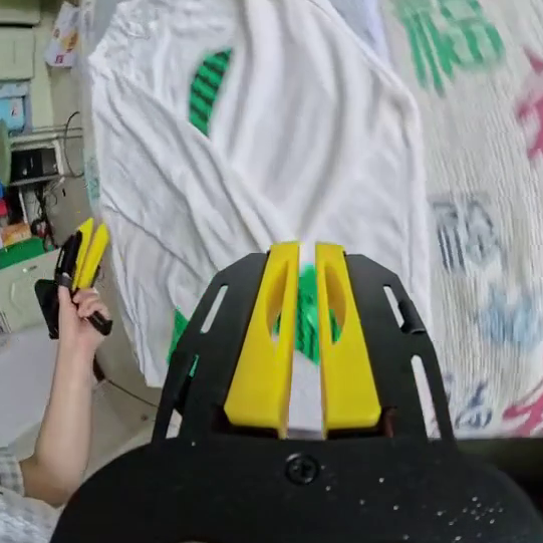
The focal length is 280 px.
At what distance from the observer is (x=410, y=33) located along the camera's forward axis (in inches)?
7.43

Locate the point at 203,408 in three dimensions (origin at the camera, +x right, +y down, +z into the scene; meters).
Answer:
(-0.017, 0.033, 0.065)

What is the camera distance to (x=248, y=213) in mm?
336

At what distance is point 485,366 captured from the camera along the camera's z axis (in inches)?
10.35

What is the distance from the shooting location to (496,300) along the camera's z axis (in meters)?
0.23

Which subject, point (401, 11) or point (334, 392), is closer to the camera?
point (334, 392)

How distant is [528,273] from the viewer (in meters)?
0.21

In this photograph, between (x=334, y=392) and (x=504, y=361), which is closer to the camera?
(x=334, y=392)

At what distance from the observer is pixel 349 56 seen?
0.728ft

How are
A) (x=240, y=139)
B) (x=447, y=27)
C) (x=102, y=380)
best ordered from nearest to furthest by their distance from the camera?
(x=447, y=27), (x=240, y=139), (x=102, y=380)

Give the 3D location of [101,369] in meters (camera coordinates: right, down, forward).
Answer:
(-1.709, 0.979, 2.517)

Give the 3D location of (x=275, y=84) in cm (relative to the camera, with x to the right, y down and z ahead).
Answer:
(-0.1, -20.0, 26.8)

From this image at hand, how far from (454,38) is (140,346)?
30.28 inches

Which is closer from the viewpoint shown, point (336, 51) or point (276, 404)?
point (276, 404)

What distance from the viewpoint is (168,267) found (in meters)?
0.46

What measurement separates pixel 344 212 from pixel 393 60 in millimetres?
163

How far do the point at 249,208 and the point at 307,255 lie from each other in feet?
0.30

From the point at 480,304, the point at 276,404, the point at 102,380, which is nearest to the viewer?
the point at 276,404

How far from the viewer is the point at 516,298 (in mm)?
222

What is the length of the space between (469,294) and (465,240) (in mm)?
59

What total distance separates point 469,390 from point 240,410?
1.160 feet

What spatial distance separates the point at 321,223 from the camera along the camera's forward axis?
0.985 ft

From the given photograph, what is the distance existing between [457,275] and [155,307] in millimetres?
504
